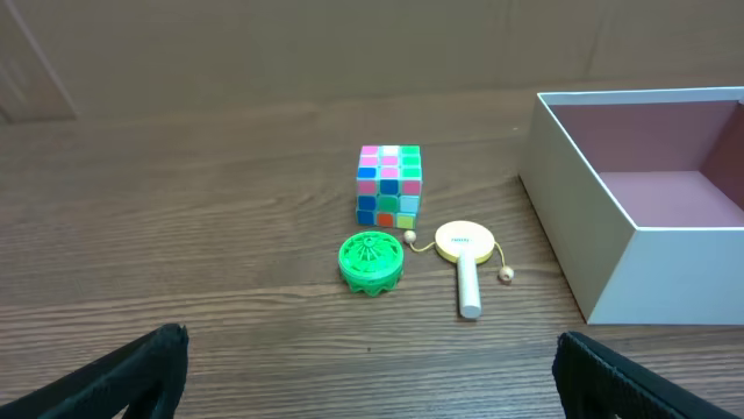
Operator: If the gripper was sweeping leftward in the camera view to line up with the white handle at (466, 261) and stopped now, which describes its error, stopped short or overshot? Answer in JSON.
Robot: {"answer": "overshot"}
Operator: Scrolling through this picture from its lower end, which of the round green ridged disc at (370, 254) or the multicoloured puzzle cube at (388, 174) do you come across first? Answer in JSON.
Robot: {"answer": "the round green ridged disc"}
